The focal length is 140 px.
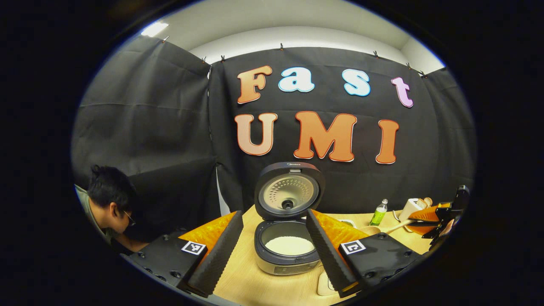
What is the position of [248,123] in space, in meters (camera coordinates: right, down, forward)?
(-0.163, -0.256, 0.920)

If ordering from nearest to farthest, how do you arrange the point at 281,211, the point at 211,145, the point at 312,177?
the point at 312,177 < the point at 281,211 < the point at 211,145

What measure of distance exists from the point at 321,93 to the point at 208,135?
90.9cm

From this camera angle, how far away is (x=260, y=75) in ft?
2.774

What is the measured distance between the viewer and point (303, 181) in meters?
0.387

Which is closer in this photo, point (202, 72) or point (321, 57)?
point (321, 57)

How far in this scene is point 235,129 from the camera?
101.4cm

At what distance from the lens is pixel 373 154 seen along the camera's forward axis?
0.666 m

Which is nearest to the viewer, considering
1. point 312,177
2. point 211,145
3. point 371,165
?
point 312,177

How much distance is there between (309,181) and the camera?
38.7 centimetres

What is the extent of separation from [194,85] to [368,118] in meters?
1.276

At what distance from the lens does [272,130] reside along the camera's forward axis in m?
0.864

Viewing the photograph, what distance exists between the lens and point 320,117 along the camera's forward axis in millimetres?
751

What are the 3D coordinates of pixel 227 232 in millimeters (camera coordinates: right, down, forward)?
(-39, 77, 96)

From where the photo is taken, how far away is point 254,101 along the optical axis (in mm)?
884

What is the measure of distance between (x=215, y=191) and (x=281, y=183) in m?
0.887

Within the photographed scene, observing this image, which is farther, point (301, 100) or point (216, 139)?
point (216, 139)

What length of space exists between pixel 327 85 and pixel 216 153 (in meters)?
1.004

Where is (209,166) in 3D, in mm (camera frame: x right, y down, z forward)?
(-494, 105, 987)

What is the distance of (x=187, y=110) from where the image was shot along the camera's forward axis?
0.791m

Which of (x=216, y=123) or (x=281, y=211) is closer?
(x=281, y=211)

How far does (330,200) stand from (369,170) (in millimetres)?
334

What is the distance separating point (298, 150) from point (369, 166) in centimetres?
48.0
